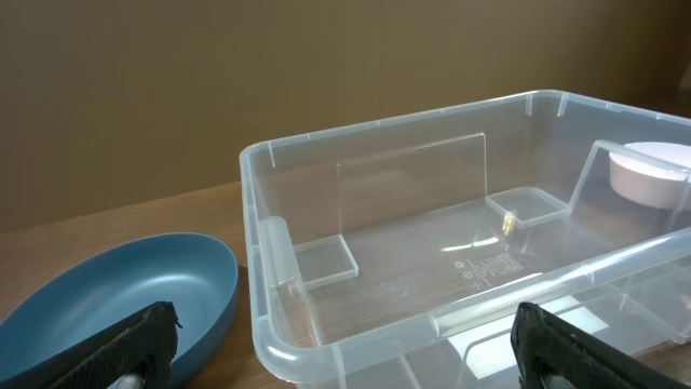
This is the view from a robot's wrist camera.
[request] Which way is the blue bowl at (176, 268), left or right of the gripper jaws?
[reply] left
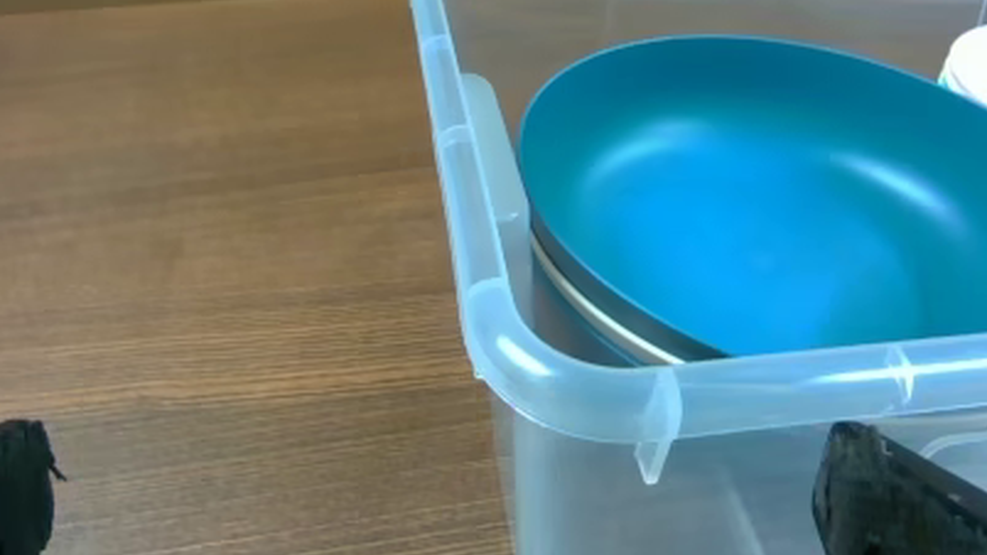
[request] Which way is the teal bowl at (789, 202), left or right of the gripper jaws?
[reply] right
